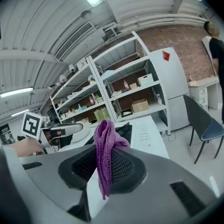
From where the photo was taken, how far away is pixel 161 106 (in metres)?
1.033

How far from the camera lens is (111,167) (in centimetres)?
8.4

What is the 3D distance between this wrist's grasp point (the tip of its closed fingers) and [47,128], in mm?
164

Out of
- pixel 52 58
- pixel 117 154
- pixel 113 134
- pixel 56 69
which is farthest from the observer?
pixel 56 69

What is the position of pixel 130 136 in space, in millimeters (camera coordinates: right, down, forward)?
(71, 91, 241)

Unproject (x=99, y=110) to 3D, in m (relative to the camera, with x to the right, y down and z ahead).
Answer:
(-0.274, -0.033, 1.393)

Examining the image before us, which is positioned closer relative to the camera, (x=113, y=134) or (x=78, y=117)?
(x=113, y=134)

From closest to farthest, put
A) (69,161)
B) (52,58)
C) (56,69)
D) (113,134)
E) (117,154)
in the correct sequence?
(69,161) → (117,154) → (113,134) → (52,58) → (56,69)

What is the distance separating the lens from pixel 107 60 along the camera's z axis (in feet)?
4.294

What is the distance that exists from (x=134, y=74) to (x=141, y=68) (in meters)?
0.229

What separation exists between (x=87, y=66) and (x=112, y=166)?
1.570 m

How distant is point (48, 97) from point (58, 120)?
1662 millimetres

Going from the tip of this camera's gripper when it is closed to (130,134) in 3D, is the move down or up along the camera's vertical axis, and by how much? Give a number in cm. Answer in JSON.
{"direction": "down", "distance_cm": 3.5}

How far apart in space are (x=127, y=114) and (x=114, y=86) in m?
0.903

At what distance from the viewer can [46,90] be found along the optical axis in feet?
7.431

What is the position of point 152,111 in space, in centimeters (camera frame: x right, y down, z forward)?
(70.4, -1.1, 108.6)

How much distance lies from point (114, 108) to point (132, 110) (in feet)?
1.643

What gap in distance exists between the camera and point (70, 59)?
1399 millimetres

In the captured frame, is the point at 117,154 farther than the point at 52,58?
No

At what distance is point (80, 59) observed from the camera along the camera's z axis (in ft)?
5.311

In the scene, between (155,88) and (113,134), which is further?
(155,88)

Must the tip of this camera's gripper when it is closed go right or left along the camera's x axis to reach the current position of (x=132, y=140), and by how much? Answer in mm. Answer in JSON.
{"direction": "right", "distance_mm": 91}

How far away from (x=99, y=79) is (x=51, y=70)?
2.197 m

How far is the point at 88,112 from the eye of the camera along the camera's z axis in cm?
225.9

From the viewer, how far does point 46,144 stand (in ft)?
0.442

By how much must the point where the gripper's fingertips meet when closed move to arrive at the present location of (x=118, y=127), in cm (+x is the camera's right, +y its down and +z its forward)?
(5.2, 3.0, 23.5)

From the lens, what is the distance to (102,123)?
0.107 meters
